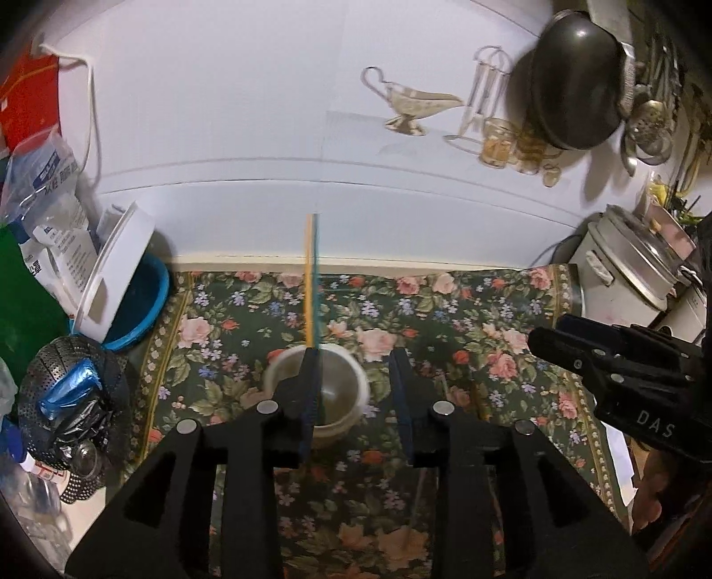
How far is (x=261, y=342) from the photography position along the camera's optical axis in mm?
351

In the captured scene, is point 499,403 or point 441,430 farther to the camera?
point 499,403

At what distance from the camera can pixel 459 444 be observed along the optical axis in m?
0.06

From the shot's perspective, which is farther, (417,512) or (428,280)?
(428,280)

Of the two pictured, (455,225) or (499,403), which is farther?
(455,225)

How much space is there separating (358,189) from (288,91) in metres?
0.16

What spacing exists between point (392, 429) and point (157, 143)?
471 millimetres

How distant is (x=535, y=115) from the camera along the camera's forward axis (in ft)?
0.86

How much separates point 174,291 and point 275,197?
22.4 centimetres

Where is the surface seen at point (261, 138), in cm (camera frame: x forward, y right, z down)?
(28.4, -11.6, -18.1)

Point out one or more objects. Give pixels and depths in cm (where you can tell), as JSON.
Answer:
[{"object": "counter", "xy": [445, 311], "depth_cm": 44.9}, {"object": "wall", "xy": [266, 133], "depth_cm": 28.1}, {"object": "bright blue bowl", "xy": [147, 307]}, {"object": "white lid", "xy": [111, 271]}, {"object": "cream-white cup", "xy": [342, 392], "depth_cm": 25.7}, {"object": "orange-yellow chopstick", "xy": [307, 276]}]

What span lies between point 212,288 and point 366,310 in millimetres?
250

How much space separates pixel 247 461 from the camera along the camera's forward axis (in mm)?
57

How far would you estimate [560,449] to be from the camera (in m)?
0.28

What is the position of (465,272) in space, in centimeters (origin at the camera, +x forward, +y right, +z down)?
(46.9, 19.8, -2.6)

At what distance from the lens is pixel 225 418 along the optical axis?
0.27 meters

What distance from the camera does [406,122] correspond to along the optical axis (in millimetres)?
293

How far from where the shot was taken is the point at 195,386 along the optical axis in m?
0.28
